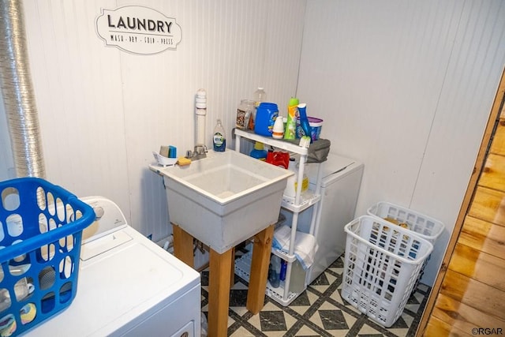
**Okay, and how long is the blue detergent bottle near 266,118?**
0.21 m.

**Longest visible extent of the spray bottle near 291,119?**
0.25 m.

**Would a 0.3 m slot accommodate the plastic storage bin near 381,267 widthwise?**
No.

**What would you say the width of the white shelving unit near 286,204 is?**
0.60 m.

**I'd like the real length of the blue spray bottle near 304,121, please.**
0.24 m.

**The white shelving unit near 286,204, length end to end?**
1.09 m.

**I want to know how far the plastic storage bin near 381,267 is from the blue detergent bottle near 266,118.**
1.23 m.

